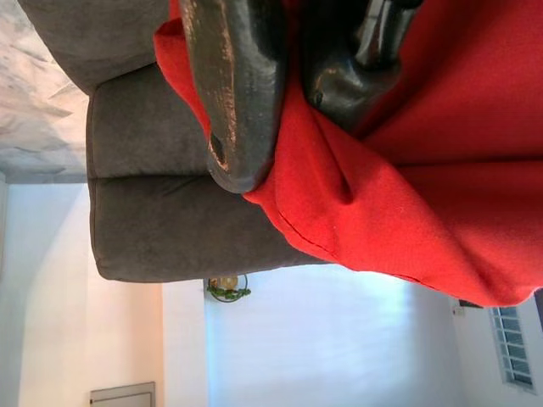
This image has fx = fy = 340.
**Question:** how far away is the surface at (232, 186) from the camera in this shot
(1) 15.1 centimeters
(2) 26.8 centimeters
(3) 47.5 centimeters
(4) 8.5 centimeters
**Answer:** 4

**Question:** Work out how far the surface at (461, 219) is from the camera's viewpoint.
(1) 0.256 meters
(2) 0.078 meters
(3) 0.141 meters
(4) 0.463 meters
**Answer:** 2

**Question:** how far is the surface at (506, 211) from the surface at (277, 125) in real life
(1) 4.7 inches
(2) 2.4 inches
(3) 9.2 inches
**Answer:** 2

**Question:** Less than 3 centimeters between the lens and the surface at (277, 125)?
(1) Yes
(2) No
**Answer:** 2

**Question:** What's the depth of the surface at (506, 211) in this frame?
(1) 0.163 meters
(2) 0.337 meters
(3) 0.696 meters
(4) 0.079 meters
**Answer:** 4

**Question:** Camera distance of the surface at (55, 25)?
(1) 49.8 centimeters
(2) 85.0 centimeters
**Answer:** 1

